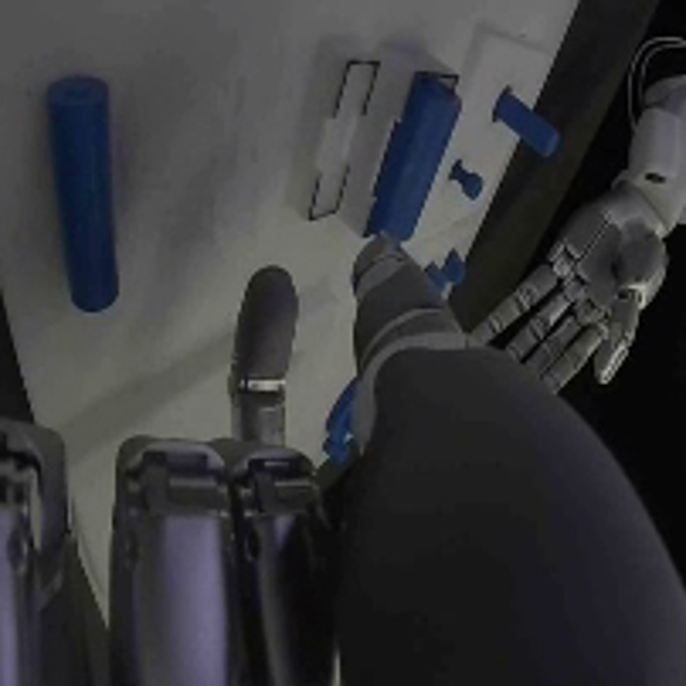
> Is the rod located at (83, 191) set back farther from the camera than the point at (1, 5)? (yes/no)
yes
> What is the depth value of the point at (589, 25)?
About 34.4 centimetres from the camera.
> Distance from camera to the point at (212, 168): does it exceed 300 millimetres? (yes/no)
no
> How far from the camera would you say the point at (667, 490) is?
78.3 centimetres, roughly.
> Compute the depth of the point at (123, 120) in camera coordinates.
The depth is 10.8 centimetres.
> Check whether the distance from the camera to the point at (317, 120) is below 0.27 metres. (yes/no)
yes
